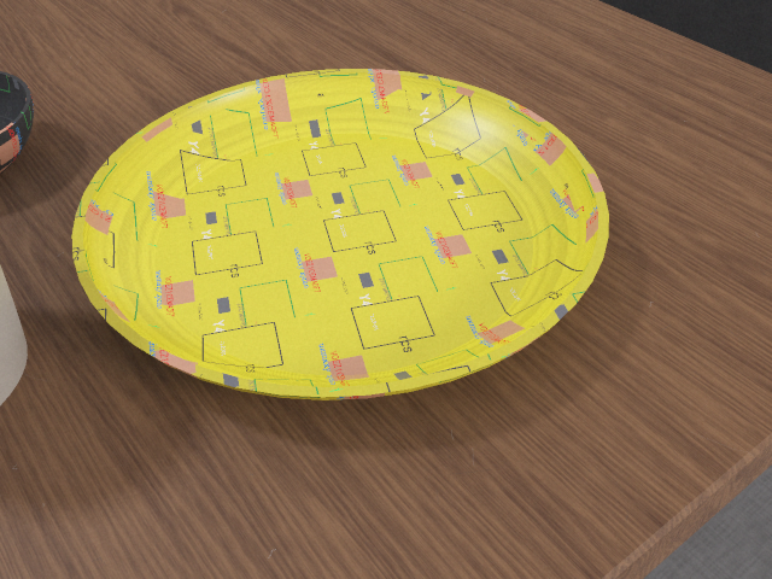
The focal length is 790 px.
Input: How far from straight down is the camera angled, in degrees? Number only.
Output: 47
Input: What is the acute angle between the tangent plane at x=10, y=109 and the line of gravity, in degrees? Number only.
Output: 33
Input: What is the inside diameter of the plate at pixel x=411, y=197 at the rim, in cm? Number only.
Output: 21
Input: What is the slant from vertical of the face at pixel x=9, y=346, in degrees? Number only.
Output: 4
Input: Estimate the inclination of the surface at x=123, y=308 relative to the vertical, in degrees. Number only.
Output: 43
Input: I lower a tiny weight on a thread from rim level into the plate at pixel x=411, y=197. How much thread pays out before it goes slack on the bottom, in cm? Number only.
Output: 2
